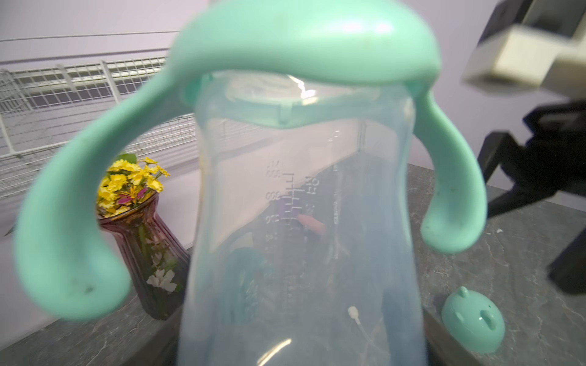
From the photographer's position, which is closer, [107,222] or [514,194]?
[514,194]

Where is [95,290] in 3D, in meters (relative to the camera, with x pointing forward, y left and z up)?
(0.062, 0.061, -0.031)

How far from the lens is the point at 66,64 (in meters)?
0.338

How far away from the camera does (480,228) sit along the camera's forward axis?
8.3 centimetres

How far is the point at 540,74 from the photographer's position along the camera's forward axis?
100 mm

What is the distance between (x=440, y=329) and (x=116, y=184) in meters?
0.364

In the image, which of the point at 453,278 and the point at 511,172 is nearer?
the point at 511,172

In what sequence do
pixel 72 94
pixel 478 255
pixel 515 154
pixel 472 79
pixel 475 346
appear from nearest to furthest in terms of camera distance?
pixel 472 79, pixel 515 154, pixel 475 346, pixel 72 94, pixel 478 255

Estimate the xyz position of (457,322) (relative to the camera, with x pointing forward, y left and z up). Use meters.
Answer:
(0.290, -0.228, -0.188)

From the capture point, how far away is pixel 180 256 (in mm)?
364

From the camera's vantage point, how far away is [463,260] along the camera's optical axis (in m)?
0.396

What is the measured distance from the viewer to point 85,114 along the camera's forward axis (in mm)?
373

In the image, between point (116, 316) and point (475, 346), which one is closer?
point (475, 346)

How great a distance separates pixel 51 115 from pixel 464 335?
0.718 m

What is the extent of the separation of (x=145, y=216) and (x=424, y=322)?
0.359 meters

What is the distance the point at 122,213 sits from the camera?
28.4 centimetres

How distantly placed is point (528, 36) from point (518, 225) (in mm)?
535

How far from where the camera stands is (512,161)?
0.167 meters

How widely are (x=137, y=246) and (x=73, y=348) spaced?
0.219 m

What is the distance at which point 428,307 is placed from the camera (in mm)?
334

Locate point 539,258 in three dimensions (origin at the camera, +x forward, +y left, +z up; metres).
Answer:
(0.378, -0.449, -0.135)

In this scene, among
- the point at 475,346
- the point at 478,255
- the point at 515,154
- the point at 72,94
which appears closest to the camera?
the point at 515,154

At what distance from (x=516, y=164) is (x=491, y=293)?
0.293 metres
